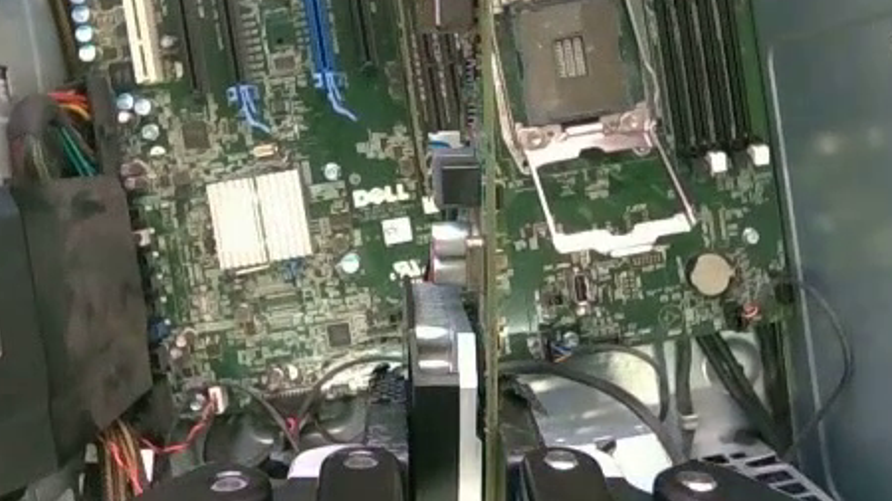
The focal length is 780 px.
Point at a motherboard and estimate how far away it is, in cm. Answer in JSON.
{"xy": [292, 214], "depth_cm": 36.6}
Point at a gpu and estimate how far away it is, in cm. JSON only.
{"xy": [443, 414], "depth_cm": 12.8}
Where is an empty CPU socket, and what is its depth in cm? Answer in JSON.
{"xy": [581, 48], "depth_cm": 37.4}
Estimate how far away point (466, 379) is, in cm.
13.0
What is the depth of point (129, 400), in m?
0.325
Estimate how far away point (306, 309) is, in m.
0.376
